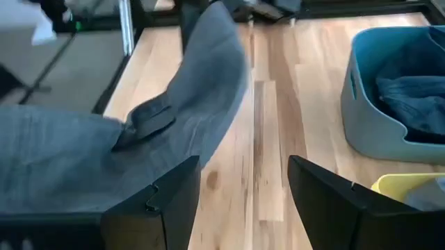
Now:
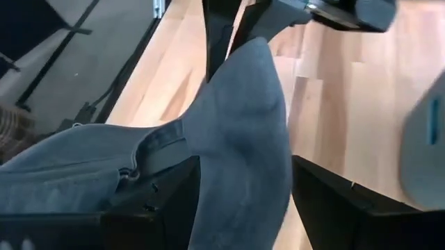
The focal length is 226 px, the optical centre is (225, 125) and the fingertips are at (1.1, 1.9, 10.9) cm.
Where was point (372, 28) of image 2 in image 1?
[290, 11]
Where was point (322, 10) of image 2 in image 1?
[256, 6]
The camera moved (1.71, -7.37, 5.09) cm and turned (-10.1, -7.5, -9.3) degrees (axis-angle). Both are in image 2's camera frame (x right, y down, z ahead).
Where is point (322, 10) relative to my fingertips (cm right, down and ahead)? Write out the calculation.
Same point in image 1: (256, 6)
Lens distortion: small
Without the rotation = (256, 6) rotated by (10.1, 7.5, 9.3) degrees = (318, -46)
Shift in y = -46 - 10 = -56 px
Pixels from centre = -46 - 125 = -171 px
Depth = (focal length * move down - pixels from centre * move ahead) / shift = (226 * (-7.37) - (-171) * 5.09) / (-56) = (-1665.62 - (-870.39)) / (-56) = -795.23 / (-56) = 14.2 cm
Right of the camera = (x - centre x) * depth / focal length = (322 - 225) * 14.2 / 226 = 6.1 cm
Down from the camera = (y - centre y) * depth / focal length = (10 - 125) * 14.2 / 226 = -7.2 cm
Offset = (right, down, depth) - fingertips = (6.1, -7.2, 14.2) - (1.1, 1.9, 10.9) = (5.0, -9.1, 3.3) cm
Between the fingers? no
